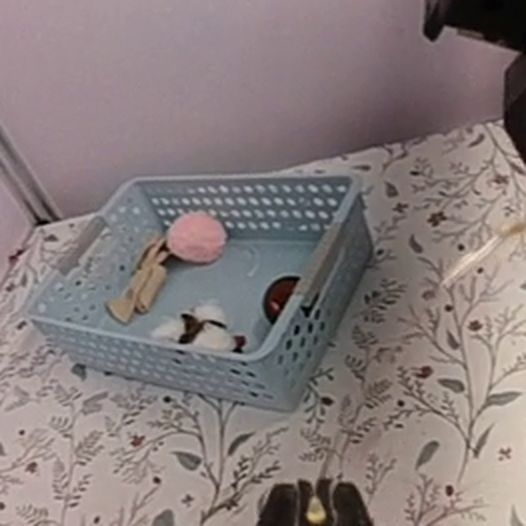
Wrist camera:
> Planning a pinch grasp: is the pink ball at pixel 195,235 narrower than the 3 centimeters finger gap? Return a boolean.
False
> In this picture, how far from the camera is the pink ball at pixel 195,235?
68.9 centimeters from the camera.
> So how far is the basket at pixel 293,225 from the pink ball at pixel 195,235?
roughly 10.2 centimeters
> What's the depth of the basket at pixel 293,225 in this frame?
Looks like 68.0 centimeters.
